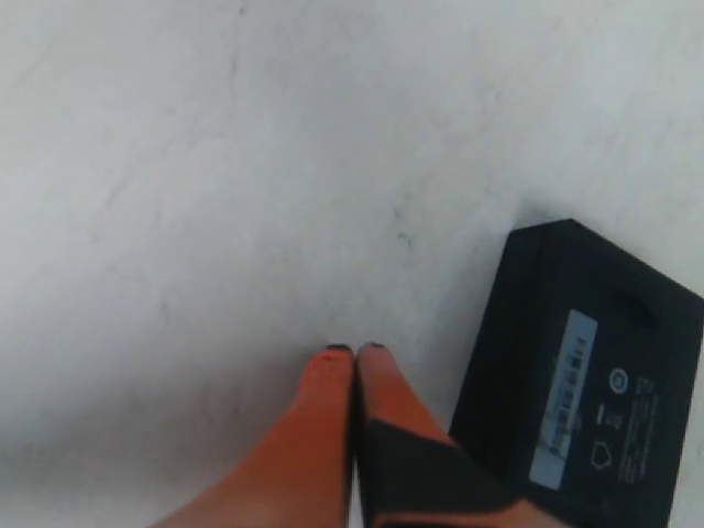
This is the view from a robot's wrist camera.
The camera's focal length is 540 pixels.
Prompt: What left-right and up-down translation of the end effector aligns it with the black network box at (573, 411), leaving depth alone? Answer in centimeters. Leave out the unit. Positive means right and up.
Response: 5, -1

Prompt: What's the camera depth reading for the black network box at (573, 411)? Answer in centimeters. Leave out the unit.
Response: 12

